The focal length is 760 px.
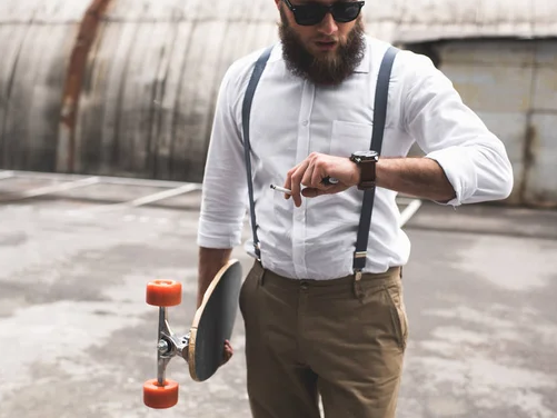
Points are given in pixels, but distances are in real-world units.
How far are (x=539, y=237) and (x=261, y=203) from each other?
25.3 ft

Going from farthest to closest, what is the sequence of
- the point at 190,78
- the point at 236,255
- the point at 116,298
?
the point at 190,78 → the point at 236,255 → the point at 116,298

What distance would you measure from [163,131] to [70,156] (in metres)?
1.84

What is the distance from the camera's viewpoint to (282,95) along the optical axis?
2.30 m

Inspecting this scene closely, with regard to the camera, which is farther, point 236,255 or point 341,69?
point 236,255

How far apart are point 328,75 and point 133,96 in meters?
11.5

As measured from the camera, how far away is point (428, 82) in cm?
211

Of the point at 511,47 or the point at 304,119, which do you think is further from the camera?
the point at 511,47

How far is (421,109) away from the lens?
211 cm

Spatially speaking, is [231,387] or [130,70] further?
[130,70]

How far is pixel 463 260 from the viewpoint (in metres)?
7.90

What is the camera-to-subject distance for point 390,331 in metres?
2.31

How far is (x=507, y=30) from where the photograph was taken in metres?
11.8

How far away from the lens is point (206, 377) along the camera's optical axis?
2.42m

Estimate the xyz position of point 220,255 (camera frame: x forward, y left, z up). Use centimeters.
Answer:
(264, 20, -16)

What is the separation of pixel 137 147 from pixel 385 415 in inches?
450

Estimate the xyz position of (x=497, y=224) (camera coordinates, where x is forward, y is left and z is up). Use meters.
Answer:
(10.18, -2.94, -0.20)

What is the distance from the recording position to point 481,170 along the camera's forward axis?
193 centimetres

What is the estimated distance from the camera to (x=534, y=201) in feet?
38.5

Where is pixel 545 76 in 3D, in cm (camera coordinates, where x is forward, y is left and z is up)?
(1150, -406, 202)

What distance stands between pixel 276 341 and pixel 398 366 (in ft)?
1.27

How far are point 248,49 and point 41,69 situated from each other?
12.8 ft

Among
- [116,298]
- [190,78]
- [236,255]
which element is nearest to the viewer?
[116,298]
